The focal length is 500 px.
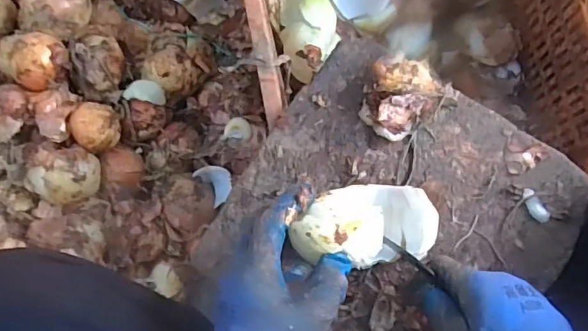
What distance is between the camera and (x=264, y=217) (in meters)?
0.375

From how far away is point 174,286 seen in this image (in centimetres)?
71.7

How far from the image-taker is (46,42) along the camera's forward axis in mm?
671

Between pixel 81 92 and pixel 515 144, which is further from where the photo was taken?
pixel 81 92

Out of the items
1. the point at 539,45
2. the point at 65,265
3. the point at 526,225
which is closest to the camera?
the point at 65,265

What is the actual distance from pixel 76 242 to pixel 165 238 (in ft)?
0.383

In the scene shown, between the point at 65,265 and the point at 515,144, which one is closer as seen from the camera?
the point at 65,265

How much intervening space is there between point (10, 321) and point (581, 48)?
1.929ft

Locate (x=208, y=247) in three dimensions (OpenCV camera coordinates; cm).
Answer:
(-7.9, 7.6, 47.2)

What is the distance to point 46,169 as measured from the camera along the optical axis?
0.655 metres

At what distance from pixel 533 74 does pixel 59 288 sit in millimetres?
598

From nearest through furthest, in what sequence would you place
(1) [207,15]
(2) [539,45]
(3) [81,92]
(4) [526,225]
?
(4) [526,225]
(2) [539,45]
(3) [81,92]
(1) [207,15]

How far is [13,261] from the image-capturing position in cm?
37.0

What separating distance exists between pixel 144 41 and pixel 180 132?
0.163 metres

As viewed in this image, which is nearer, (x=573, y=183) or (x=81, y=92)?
(x=573, y=183)

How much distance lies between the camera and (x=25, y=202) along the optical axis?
0.694 metres

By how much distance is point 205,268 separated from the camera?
0.471 metres

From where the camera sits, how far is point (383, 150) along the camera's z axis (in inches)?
18.57

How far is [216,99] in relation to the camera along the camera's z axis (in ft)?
2.450

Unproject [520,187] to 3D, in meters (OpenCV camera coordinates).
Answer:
(0.207, 0.020, 0.456)

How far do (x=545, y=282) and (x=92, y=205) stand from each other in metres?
0.567

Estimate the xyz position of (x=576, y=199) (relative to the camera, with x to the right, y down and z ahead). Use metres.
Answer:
(0.257, 0.031, 0.454)

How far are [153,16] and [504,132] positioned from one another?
1.849ft
